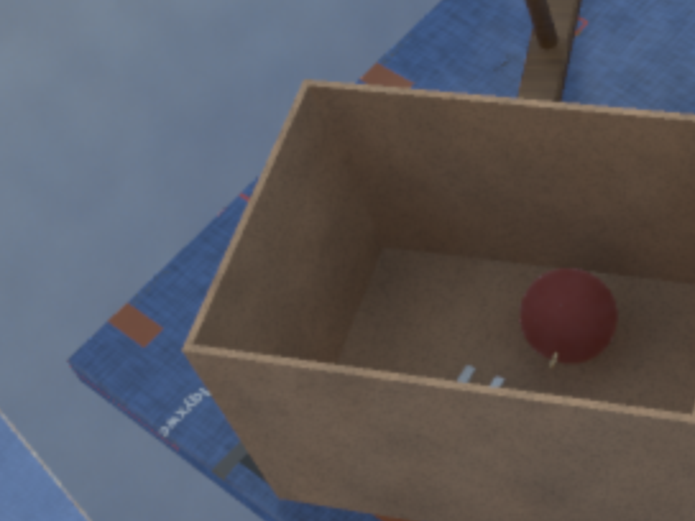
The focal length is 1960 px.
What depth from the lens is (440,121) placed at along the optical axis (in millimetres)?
1189

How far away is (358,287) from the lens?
1305mm

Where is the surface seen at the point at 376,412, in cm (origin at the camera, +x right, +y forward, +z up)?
(1.6, 109.6, -8.5)

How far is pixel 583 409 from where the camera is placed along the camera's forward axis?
1.014 metres

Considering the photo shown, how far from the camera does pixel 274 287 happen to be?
3.921ft

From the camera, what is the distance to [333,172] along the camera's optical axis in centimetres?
125.1

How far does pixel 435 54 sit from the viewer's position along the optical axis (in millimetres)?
1430

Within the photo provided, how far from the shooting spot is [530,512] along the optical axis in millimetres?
1137

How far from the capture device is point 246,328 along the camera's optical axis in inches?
46.00

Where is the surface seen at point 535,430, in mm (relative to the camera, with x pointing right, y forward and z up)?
(101, 1051, -91)

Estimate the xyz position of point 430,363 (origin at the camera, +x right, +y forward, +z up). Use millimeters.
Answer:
(53, 1264, -67)

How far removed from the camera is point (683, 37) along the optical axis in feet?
4.502
